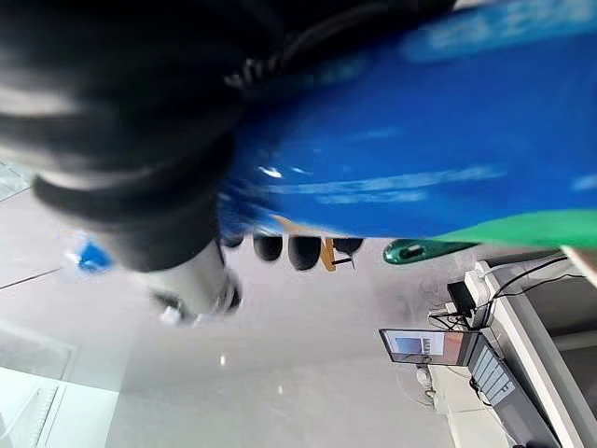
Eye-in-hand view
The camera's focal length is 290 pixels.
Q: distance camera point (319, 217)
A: 9.2 centimeters
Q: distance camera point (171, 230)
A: 7.6 centimeters
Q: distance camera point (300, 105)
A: 7.8 centimeters
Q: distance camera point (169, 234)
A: 7.7 centimeters
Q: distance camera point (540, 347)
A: 75.3 centimeters
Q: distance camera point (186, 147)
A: 6.2 centimeters
